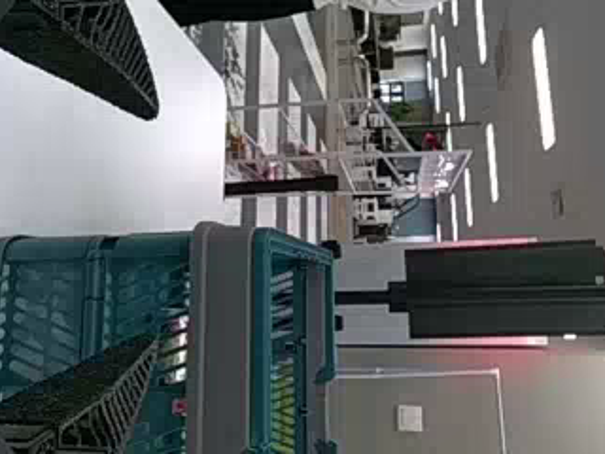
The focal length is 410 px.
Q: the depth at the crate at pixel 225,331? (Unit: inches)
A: Approximately 11.6 inches
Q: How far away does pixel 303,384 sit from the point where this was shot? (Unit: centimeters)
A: Approximately 56.4 centimeters
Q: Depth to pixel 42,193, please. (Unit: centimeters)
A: Approximately 41.5 centimeters
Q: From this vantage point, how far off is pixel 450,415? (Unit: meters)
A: Approximately 2.042 meters
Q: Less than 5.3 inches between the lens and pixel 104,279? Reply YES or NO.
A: NO
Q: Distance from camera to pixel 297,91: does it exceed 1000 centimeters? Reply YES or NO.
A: NO
